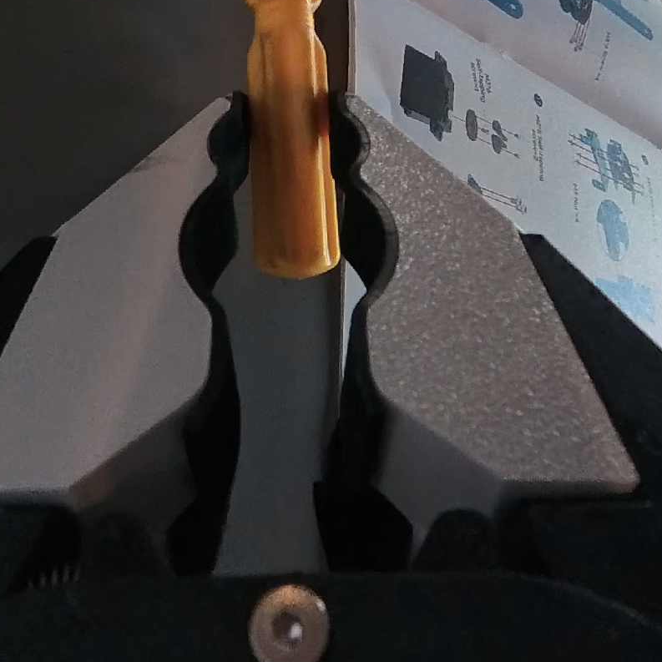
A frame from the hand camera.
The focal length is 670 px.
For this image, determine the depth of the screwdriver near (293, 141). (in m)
0.131 m
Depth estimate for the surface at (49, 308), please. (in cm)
8.4 cm
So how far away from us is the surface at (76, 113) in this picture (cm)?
12.5 cm
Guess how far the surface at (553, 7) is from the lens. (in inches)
9.5 in
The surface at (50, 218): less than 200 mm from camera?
Yes
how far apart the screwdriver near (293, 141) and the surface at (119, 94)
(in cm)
3.8 cm
